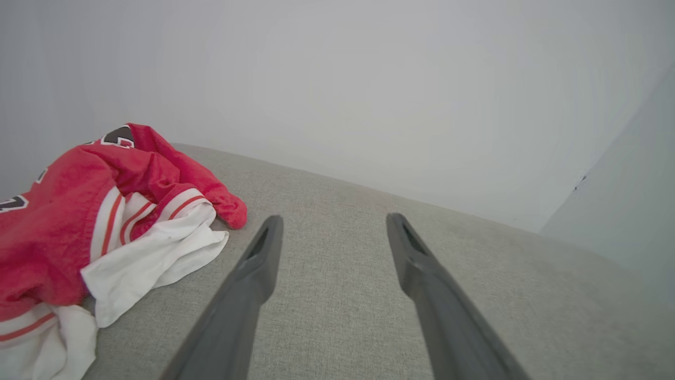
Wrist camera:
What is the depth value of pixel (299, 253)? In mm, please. 285 millimetres
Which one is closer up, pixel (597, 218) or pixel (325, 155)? pixel (325, 155)
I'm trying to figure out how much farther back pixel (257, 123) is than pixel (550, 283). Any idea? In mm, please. 227 millimetres
